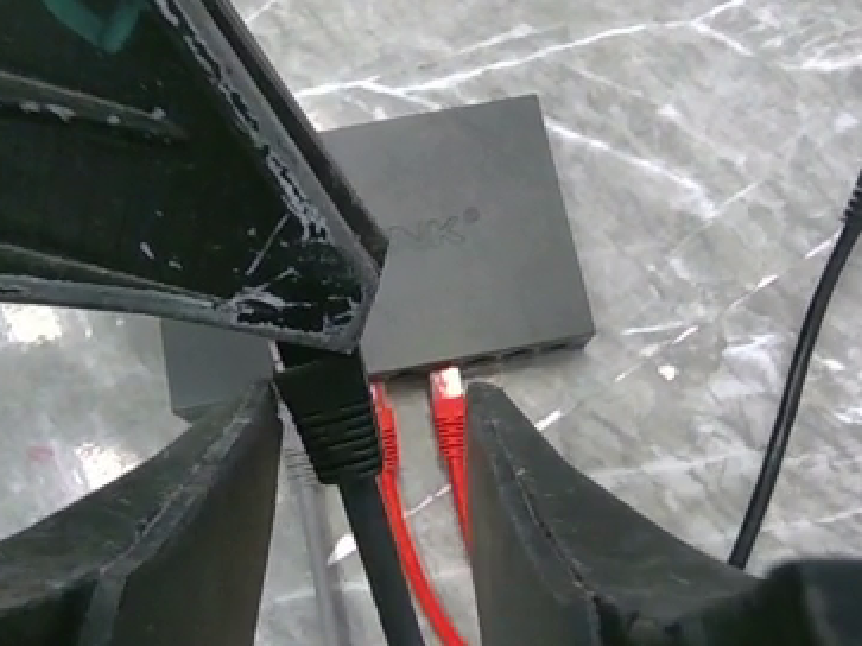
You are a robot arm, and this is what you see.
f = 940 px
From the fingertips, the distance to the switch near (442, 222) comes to 0.213m.
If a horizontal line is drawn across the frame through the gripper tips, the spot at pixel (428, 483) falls below it.
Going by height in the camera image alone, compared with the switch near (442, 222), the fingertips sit lower.
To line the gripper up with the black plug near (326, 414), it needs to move 0.006m left.
